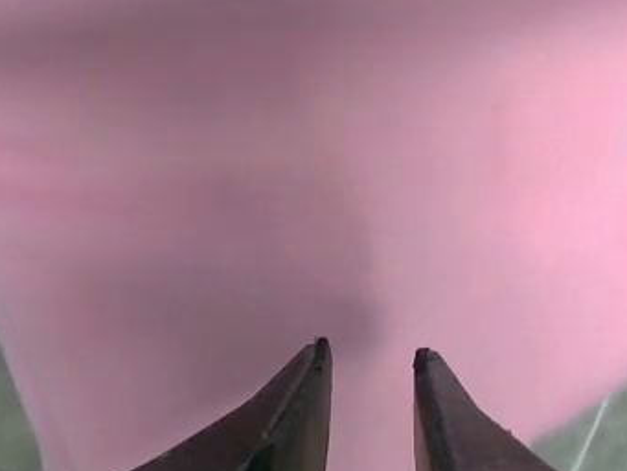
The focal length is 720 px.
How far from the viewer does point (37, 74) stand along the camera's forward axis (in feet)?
0.523

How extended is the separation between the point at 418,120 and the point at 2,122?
103 mm

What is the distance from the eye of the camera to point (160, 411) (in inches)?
7.66

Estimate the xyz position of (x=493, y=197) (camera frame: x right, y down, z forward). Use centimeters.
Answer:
(5.6, -1.2, 21.9)

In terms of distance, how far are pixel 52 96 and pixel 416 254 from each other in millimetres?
106

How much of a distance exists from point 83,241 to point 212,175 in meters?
0.034

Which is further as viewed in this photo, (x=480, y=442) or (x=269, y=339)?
(x=269, y=339)

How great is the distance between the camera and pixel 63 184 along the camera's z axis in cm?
16.9

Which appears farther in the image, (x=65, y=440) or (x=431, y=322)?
(x=431, y=322)

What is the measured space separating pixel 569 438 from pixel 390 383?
122 mm

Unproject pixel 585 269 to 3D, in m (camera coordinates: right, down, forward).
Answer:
(0.092, 0.011, 0.233)

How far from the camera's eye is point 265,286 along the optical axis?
0.198m

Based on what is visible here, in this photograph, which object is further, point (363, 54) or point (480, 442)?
point (363, 54)

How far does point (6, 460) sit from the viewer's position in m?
0.190

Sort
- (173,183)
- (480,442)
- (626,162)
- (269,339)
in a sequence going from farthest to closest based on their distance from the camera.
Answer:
(626,162) → (269,339) → (173,183) → (480,442)

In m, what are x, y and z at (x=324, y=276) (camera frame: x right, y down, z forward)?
(0.004, 0.012, 0.204)

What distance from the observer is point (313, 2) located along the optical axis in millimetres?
178

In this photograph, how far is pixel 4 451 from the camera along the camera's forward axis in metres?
0.189

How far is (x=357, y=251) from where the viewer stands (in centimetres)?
20.7

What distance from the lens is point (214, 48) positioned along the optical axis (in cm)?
17.1

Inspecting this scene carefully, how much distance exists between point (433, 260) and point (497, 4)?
2.97 inches

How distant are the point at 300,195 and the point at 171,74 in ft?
0.150

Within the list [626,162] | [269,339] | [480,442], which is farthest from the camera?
[626,162]
